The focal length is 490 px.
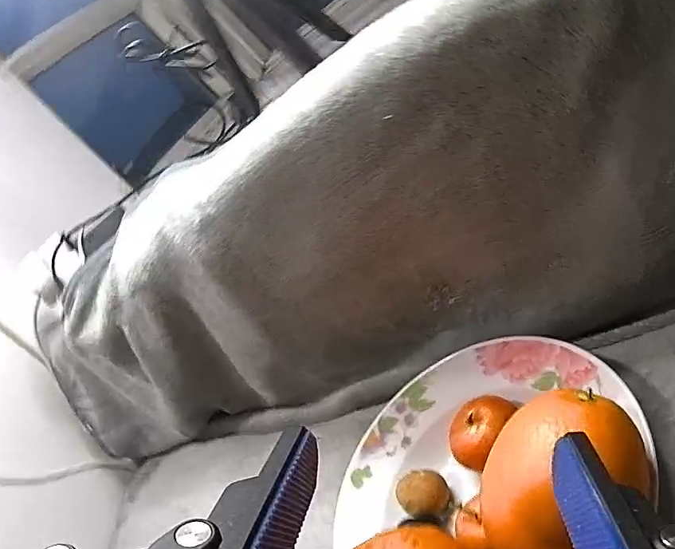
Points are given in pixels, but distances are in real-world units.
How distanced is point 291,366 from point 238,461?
5.84 inches

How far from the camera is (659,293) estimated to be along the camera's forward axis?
8.20 inches

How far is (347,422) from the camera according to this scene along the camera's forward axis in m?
0.356

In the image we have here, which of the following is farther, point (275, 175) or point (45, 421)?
point (45, 421)

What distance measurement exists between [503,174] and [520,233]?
0.035 meters

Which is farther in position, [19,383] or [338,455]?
[19,383]

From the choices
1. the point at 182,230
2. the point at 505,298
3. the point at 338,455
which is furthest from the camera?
the point at 338,455

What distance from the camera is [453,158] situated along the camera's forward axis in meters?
0.199

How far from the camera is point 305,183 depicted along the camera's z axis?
0.230 metres

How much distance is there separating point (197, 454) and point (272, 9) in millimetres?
435

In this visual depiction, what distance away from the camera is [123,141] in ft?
2.939

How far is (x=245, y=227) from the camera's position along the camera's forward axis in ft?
0.853

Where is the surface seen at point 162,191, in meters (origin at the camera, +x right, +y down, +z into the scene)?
(-0.120, -0.056, 0.317)

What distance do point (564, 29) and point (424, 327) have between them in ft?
0.640

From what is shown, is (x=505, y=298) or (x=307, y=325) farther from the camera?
(x=307, y=325)

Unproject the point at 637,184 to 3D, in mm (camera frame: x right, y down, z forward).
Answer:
(123, -40, 175)

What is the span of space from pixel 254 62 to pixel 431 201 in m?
0.944

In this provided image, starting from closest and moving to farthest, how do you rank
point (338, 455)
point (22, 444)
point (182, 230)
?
point (182, 230), point (338, 455), point (22, 444)

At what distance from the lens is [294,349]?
328 mm

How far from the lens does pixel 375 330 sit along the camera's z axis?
0.302 m

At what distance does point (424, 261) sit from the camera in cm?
24.7

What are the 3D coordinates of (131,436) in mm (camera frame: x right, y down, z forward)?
(-259, 189, 542)

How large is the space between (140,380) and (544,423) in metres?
0.401
